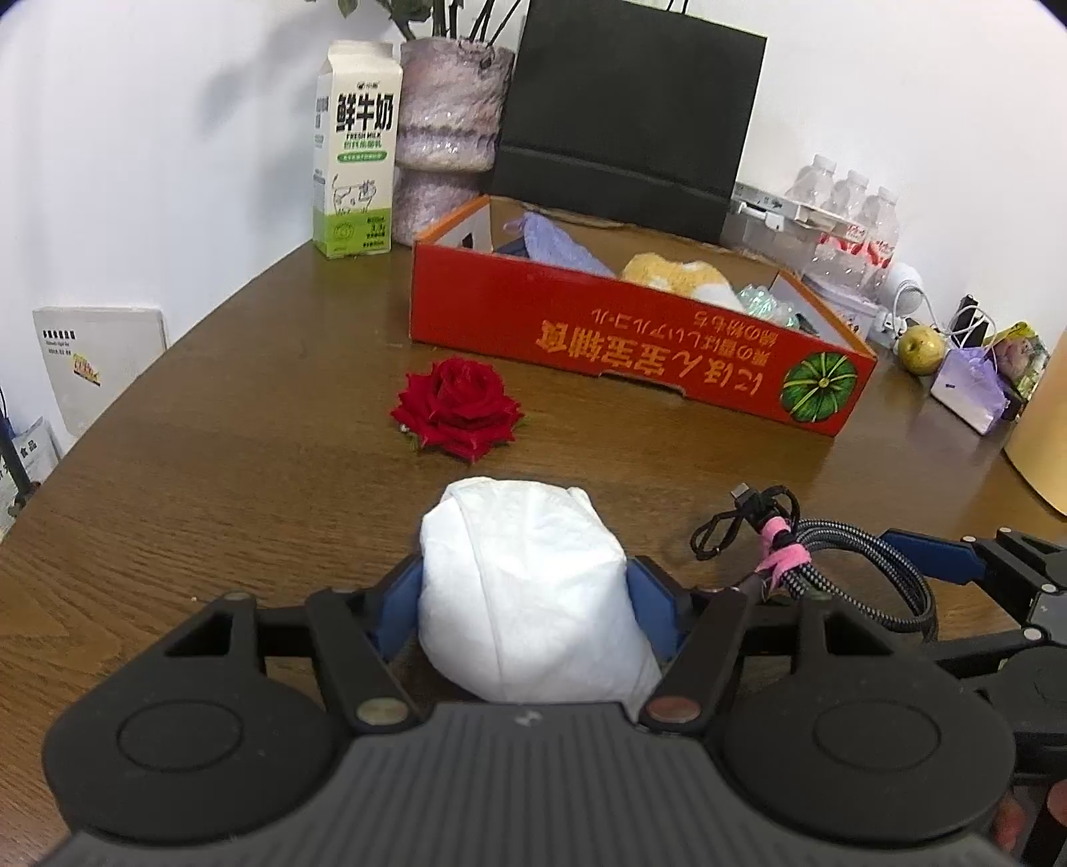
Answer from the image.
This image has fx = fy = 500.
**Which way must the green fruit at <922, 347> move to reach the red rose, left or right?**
Left.

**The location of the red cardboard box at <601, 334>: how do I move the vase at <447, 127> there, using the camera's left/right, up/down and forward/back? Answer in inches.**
Right 5.0 inches / down 9.7 inches / back 4.4 inches.

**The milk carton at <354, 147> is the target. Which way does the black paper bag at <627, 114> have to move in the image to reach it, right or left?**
Left.

